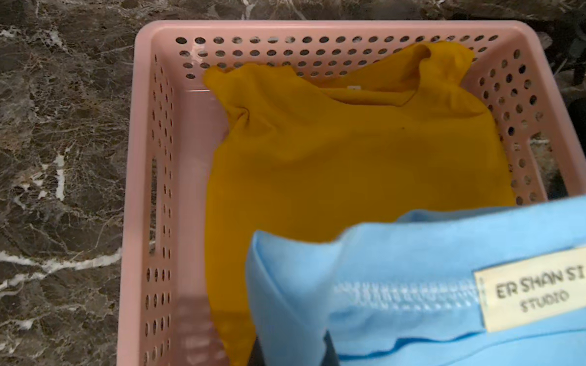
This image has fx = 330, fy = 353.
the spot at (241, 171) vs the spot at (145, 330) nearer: spot at (145, 330)
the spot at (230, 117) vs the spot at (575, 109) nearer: spot at (230, 117)
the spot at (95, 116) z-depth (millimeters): 301
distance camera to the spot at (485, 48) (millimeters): 312
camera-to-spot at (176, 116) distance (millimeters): 297
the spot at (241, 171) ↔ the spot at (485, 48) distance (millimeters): 260
